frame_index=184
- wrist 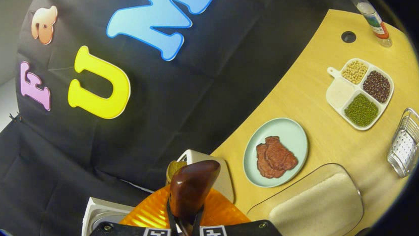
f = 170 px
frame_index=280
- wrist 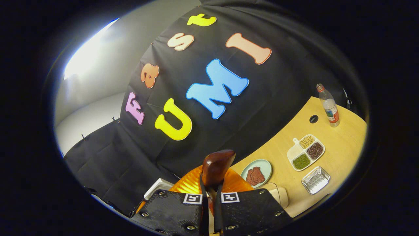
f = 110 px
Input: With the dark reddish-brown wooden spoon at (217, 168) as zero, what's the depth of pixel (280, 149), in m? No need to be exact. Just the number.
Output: 0.38
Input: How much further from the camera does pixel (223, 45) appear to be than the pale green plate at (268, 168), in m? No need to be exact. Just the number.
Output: 0.12
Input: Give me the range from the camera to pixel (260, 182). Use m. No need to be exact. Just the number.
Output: 0.39
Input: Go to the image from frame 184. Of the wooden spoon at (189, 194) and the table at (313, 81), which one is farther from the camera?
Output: table
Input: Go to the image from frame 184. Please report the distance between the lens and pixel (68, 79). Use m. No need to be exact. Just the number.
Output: 0.51
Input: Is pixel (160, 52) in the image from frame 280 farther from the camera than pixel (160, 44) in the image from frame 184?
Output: Yes
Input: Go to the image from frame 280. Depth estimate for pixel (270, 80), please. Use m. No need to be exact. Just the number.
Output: 0.55
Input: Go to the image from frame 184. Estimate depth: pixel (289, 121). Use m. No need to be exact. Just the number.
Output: 0.42
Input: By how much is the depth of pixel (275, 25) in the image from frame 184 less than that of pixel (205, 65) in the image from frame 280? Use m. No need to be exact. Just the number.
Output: 0.17
